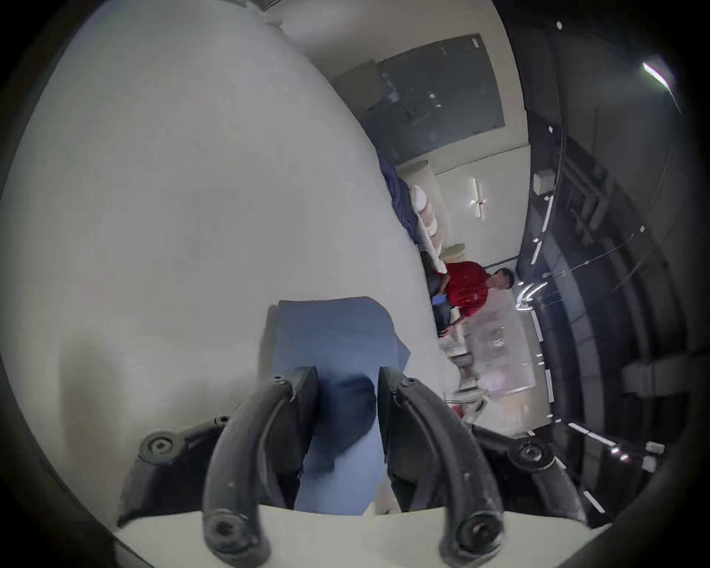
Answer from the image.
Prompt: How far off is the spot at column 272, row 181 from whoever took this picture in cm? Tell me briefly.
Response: 18.8 cm from the camera.

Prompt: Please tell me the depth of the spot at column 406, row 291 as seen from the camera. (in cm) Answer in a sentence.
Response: That's 54.3 cm.

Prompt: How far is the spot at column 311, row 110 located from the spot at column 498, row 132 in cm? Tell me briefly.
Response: About 332.1 cm.

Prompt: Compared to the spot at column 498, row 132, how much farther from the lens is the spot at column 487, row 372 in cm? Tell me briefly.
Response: 301.3 cm more distance.

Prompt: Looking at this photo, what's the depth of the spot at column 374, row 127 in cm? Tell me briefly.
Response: Depth: 220.5 cm.

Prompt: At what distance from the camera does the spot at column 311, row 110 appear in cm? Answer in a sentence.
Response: That's 36.1 cm.

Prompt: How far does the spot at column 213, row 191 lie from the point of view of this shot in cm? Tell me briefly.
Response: Close to 12.2 cm.

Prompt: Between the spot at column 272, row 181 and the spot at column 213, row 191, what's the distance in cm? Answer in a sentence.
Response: My estimate is 7.9 cm.

